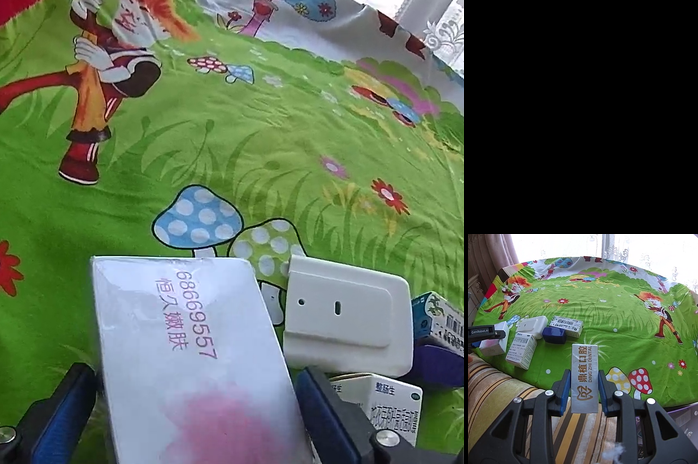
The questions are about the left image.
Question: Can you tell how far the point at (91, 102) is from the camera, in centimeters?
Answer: About 22.1 centimeters from the camera.

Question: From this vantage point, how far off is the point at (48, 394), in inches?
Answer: 4.9 inches from the camera.

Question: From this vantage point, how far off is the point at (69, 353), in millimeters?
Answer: Estimated at 137 millimeters.

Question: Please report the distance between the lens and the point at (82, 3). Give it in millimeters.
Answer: 220 millimeters.

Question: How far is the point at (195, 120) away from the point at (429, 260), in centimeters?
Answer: 21.9 centimeters

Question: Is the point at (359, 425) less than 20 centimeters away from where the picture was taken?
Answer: yes

